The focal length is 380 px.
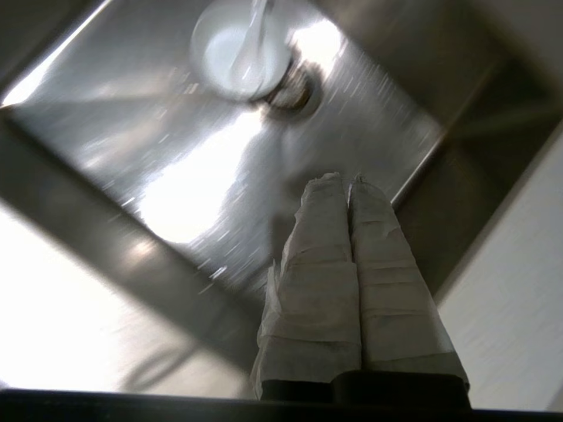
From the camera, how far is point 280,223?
52.4 cm

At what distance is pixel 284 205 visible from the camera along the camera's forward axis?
1.730ft

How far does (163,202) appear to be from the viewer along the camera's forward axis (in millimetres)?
509

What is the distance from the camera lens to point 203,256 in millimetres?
507

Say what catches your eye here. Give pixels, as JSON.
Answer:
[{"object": "bowl", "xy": [240, 49]}]

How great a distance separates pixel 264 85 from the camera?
51.7cm

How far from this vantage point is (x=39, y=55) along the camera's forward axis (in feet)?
1.604
